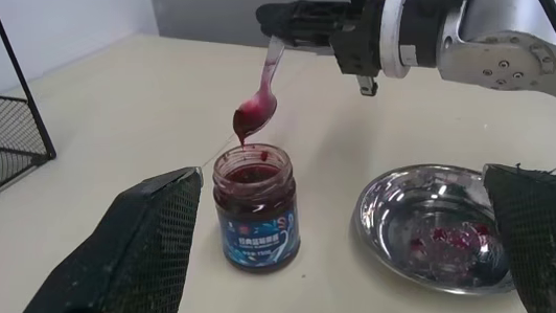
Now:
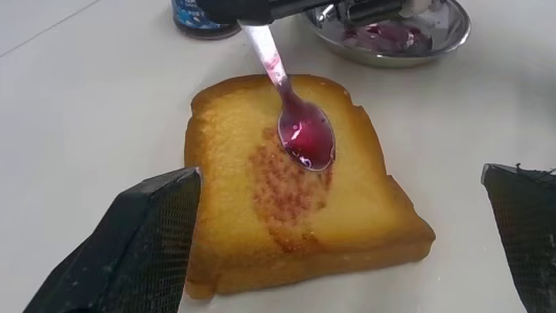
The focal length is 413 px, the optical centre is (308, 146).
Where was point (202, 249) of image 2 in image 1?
out of view
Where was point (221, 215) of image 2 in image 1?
out of view
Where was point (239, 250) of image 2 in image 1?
out of view
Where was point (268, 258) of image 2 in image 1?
out of view
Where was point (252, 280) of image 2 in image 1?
out of view
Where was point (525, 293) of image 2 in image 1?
on the gripper
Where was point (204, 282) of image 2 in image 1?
out of view
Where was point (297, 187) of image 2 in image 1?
out of view
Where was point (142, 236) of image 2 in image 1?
on the gripper
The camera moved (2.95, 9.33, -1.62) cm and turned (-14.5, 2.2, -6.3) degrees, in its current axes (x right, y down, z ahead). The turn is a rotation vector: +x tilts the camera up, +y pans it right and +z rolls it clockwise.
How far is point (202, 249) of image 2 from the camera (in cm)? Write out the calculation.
Match in image 1: out of view, so can't triangulate
Estimated depth ≈ 17.5 cm
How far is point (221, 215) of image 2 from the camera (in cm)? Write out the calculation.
Match in image 1: out of view, so can't triangulate
Estimated depth ≈ 18.5 cm
